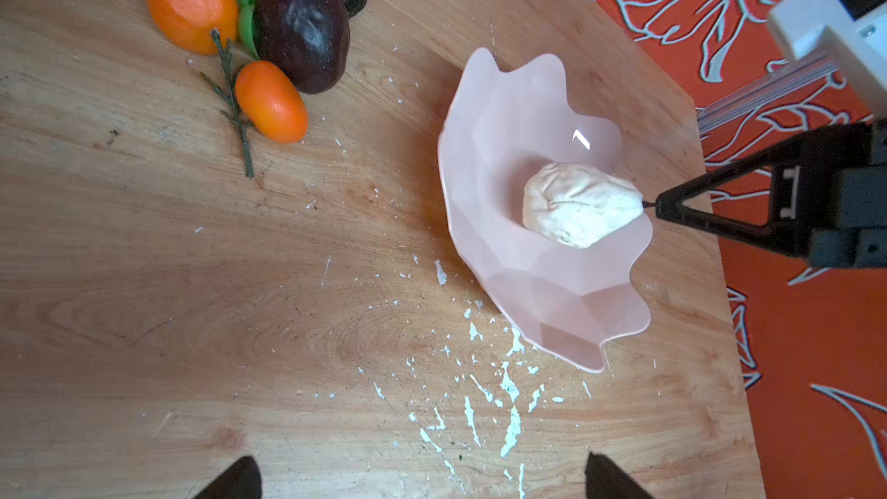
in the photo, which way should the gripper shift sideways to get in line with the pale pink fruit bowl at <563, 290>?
right
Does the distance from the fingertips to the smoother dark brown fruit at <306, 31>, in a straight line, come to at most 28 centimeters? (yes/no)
yes
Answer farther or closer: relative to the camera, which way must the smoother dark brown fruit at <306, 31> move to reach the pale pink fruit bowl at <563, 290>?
farther
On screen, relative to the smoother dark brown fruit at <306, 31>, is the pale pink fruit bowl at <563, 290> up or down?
down
